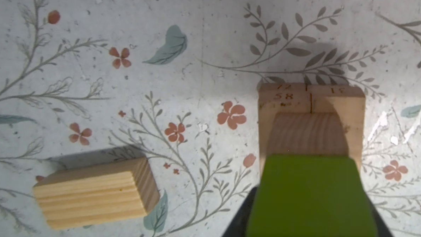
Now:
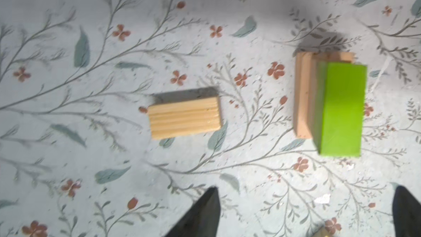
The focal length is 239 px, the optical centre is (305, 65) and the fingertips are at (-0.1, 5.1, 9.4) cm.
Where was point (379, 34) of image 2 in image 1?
out of view
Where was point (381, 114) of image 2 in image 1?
out of view
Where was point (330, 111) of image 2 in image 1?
out of view
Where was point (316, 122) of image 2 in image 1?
out of view
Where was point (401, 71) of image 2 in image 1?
out of view
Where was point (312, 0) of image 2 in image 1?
out of view
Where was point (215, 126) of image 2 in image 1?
[139, 213]
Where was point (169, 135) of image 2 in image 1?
[73, 224]
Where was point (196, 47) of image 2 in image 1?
[95, 85]
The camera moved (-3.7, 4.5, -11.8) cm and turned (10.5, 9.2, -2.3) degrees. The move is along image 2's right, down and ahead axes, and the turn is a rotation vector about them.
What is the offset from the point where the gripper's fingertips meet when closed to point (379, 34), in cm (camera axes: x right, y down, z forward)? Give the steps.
Same point in image 1: out of view, so can't triangulate
Estimated depth ≈ 25.8 cm
Right of the camera ≈ 8.0 cm
Down from the camera ≈ -3.1 cm
Offset = (right, down, depth) - fingertips = (8.0, -3.1, 25.8) - (-0.1, 5.1, 9.4) = (8.1, -8.2, 16.4) cm
Would the fingertips close on that exact spot? no
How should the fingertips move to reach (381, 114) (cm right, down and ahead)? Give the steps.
Same point in image 1: out of view, so can't triangulate
Estimated depth ≈ 26.2 cm
Right of the camera ≈ 8.3 cm
Down from the camera ≈ 5.0 cm
Offset = (right, down, depth) - fingertips = (8.3, 5.0, 26.2) - (-0.1, 5.1, 9.4) = (8.4, -0.1, 16.8) cm
Would the fingertips close on that exact spot? no
